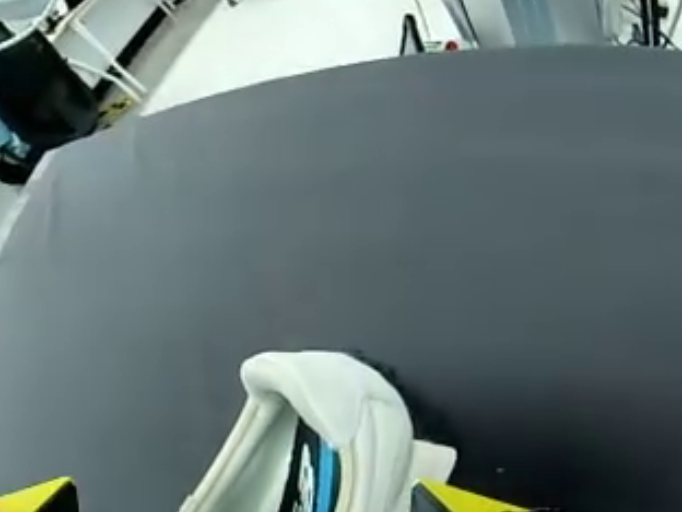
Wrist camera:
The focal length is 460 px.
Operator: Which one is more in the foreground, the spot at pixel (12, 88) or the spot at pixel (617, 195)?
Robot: The spot at pixel (617, 195) sits closer.
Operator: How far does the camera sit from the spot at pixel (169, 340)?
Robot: 14.3 in or so.
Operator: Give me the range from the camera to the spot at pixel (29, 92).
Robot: Looks like 64.8 in.
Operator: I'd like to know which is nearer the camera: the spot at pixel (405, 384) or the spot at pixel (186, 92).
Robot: The spot at pixel (405, 384) is nearer.
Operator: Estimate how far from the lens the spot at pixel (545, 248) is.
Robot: Looks like 10.7 in.
